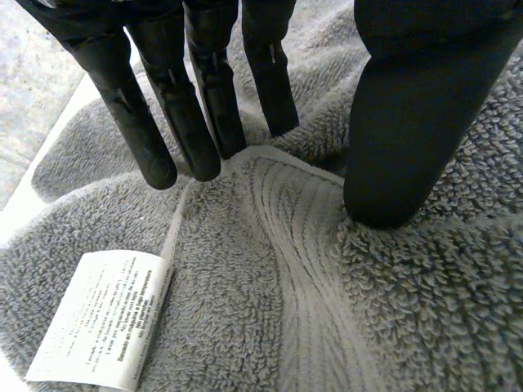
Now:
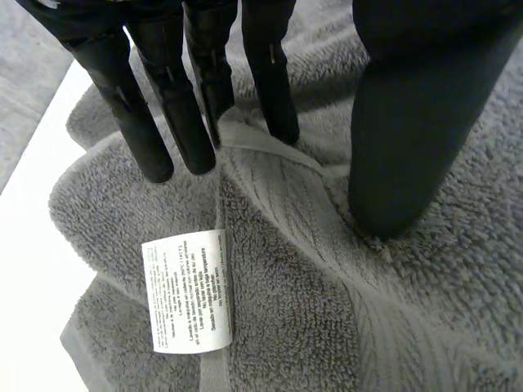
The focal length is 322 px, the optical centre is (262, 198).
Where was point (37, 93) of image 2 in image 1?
[27, 139]
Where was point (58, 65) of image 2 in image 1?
[50, 110]
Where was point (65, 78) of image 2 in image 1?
[56, 124]
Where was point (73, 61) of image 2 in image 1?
[66, 105]
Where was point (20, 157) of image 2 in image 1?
[5, 205]
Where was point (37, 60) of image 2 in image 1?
[29, 105]
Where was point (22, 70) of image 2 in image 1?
[12, 116]
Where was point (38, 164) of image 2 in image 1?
[21, 214]
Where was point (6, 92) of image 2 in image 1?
out of view
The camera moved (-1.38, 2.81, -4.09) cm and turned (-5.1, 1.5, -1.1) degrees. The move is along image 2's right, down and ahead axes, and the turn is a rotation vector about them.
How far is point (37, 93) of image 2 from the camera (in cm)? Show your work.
Same point in image 1: (27, 139)
Lens distortion: small
Without the rotation = (27, 139) rotated by (5.1, -1.5, 1.1) degrees = (10, 102)
Parallax in x = 10 - 37 = -27 px
Pixels from centre = 10 - 262 = -252 px
Depth = (focal length * move right - pixels from centre * move ahead) / parallax = (322 * (-1.38) - (-252) * (-4.09)) / (-27) = (-444.36 - 1030.68) / (-27) = -1475.04 / (-27) = 54.6 cm
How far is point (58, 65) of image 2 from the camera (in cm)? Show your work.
Same point in image 1: (50, 110)
Lens distortion: small
Without the rotation = (50, 110) rotated by (5.1, -1.5, 1.1) degrees = (33, 72)
Parallax in x = 33 - 58 = -25 px
Pixels from centre = 33 - 262 = -229 px
Depth = (focal length * move right - pixels from centre * move ahead) / parallax = (322 * (-1.38) - (-229) * (-4.09)) / (-25) = (-444.36 - 936.61) / (-25) = -1380.97 / (-25) = 55.2 cm
